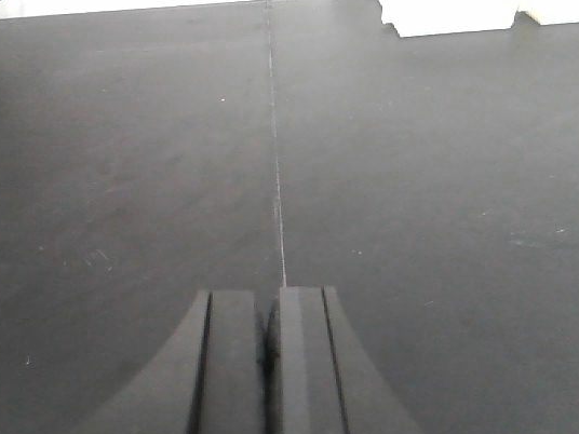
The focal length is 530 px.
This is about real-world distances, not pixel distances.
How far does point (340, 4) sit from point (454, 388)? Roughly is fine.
Best guess: 59cm.
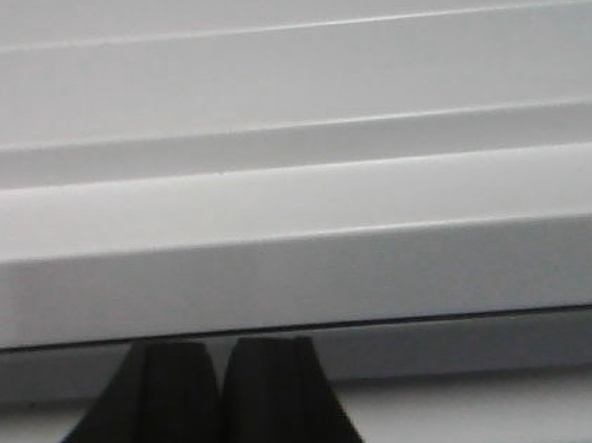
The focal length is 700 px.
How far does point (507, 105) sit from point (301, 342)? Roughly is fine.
Best guess: 8cm.
